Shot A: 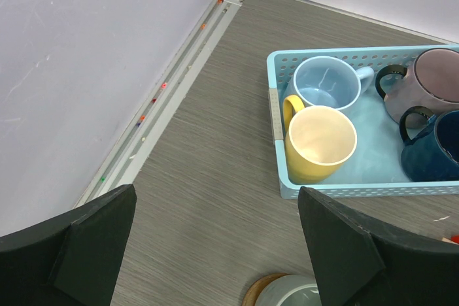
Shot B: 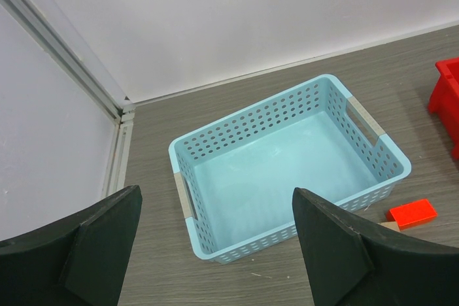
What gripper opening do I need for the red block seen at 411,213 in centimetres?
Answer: 3.1
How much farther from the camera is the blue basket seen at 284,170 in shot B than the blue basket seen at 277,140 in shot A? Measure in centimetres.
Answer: 12.7
